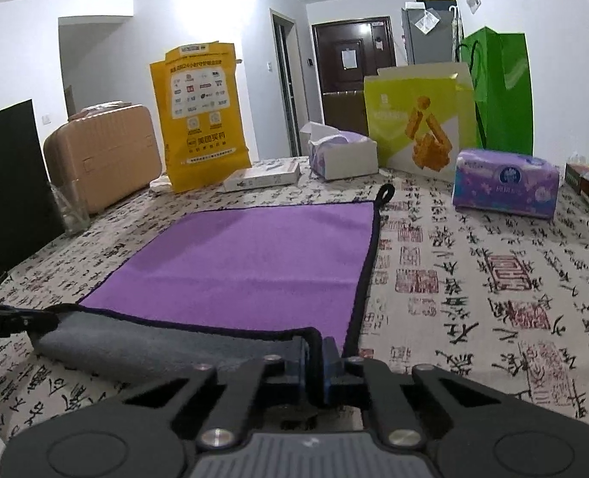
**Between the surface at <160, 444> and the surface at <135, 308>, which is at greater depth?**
The surface at <135, 308>.

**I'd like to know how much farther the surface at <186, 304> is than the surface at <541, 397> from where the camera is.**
13.3 cm.

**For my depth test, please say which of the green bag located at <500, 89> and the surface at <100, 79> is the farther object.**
The surface at <100, 79>.

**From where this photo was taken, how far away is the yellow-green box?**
46.7 cm.

